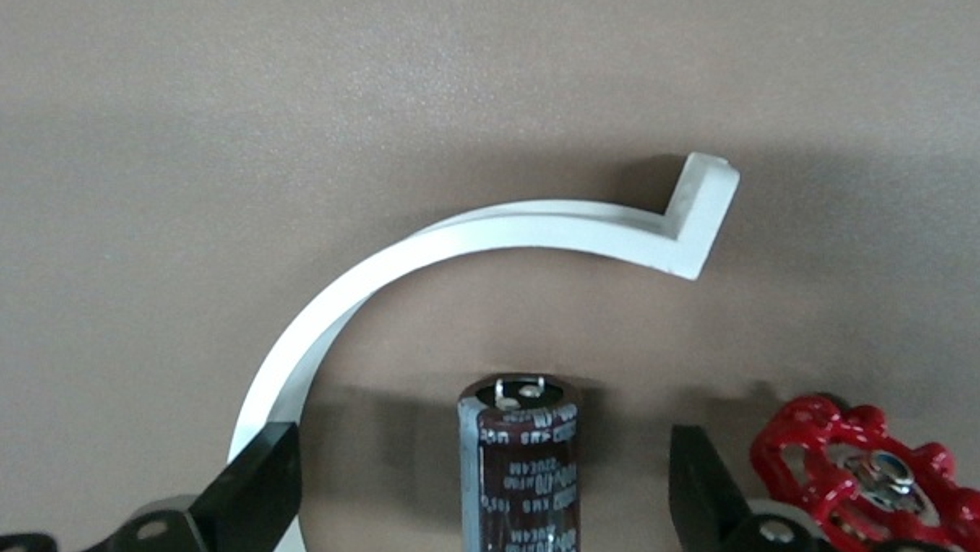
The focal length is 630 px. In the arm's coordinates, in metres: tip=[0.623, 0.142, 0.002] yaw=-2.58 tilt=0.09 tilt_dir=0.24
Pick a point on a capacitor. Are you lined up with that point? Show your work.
Capacitor: at (516, 418)
Spot straight below the gripper: (484, 459)
Offset right in the picture ≈ 0.010 m
Offset up in the picture ≈ 0.018 m
Picture right, in the arm's axes = (cos(yaw), sin(yaw)) = (cos(-2.58), sin(-2.58)) = (-0.846, -0.533)
Picture up, in the arm's axes = (-sin(yaw), cos(yaw)) = (0.533, -0.846)
Move = offset right * picture right + offset up * picture up = 0.010 * (-0.846, -0.533) + 0.018 * (0.533, -0.846) = (0.001, -0.021) m
New position = tip + move = (0.623, 0.142) + (0.001, -0.021) = (0.624, 0.121) m
Length of the move = sqrt(0.001^2 + (-0.021)^2) = 0.021 m
Lined up (within 0.02 m)? 0.021 >= 0.02, so no
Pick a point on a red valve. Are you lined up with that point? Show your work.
Red valve: at (831, 461)
Spot straight below the gripper: (484, 459)
Offset right in the picture ≈ 0.081 m
Offset up in the picture ≈ 0.008 m
Picture right, in the arm's axes = (cos(yaw), sin(yaw)) = (cos(-2.58), sin(-2.58)) = (-0.846, -0.533)
Picture up, in the arm's axes = (-sin(yaw), cos(yaw)) = (0.533, -0.846)
Move = offset right * picture right + offset up * picture up = 0.081 * (-0.846, -0.533) + 0.008 * (0.533, -0.846) = (-0.064, -0.050) m
New position = tip + move = (0.623, 0.142) + (-0.064, -0.050) = (0.559, 0.092) m
Length of the move = sqrt((-0.064)^2 + (-0.050)^2) = 0.081 m
Lined up (within 0.02 m)? 0.081 >= 0.02, so no
